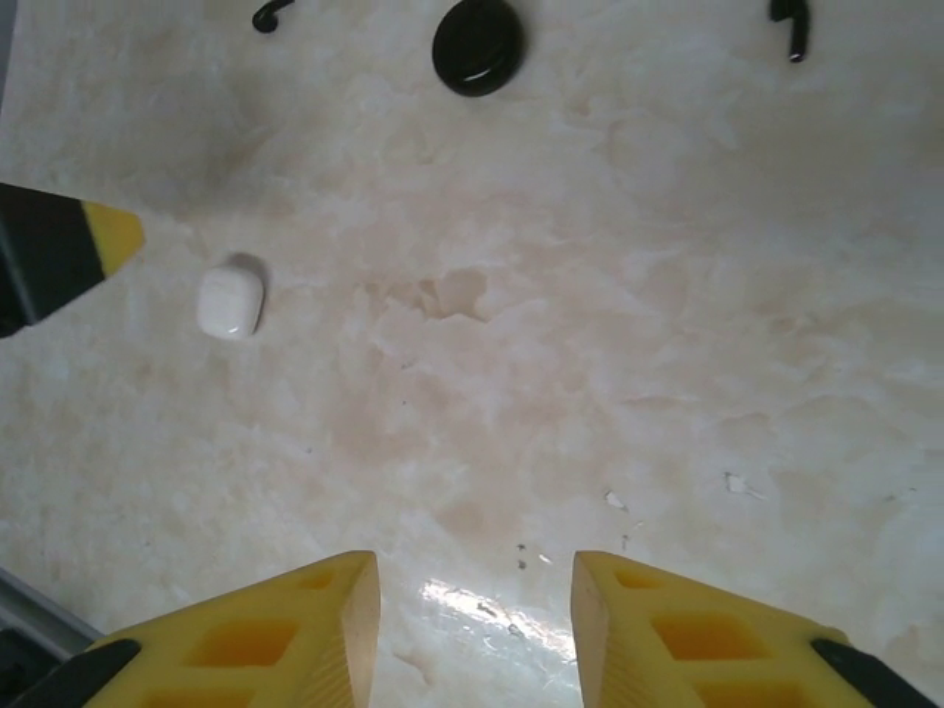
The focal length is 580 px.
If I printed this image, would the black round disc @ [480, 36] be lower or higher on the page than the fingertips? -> Higher
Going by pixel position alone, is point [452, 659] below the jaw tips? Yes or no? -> Yes
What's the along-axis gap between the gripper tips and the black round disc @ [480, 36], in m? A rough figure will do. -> 0.26m
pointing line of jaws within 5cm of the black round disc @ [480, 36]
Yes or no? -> No
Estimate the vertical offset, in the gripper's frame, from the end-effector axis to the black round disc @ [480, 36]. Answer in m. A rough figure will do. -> Up by 0.09m
